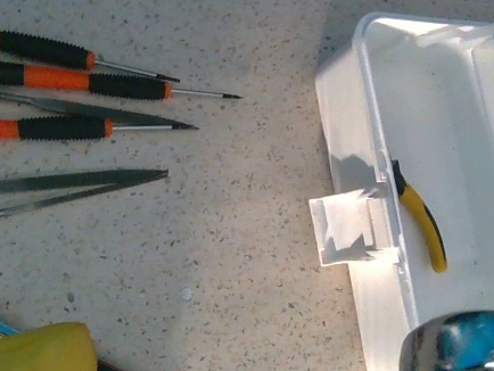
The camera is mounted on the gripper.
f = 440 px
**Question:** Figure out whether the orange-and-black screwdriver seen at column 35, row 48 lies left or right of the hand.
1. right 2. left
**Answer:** 2

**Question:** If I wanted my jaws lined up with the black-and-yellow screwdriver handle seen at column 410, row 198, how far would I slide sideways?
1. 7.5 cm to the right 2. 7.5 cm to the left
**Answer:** 1

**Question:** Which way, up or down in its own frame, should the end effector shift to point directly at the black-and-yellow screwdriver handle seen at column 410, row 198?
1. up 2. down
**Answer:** 2

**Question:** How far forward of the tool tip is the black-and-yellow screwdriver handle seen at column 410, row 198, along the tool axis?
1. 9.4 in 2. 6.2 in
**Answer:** 1

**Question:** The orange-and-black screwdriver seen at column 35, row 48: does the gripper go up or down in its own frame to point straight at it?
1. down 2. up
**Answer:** 2

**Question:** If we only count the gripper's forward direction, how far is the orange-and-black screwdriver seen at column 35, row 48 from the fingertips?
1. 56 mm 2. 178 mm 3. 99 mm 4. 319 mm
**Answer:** 2

